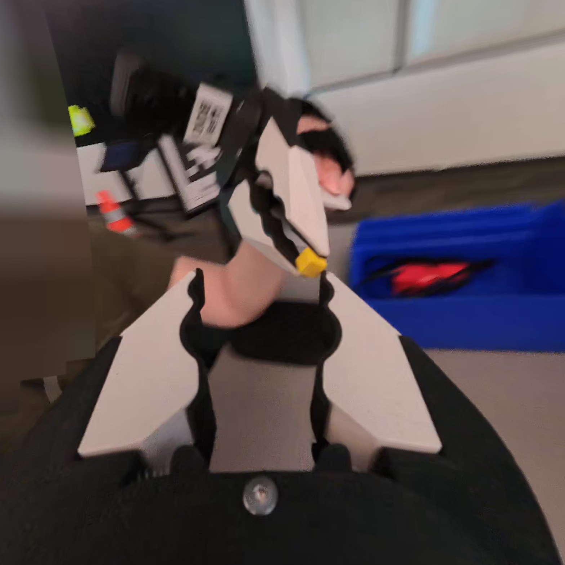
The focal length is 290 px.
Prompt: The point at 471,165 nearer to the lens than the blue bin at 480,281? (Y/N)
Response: N.

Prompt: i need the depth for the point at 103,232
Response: 0.42 m, roughly.

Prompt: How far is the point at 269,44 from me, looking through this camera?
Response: Its depth is about 2.26 m.

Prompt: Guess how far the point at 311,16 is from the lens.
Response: 2.25 m.

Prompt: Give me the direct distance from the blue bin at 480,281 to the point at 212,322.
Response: About 0.45 m, straight-line.

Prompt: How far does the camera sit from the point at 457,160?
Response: That's 2.55 m.

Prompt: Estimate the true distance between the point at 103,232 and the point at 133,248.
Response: Somewhere around 0.05 m.

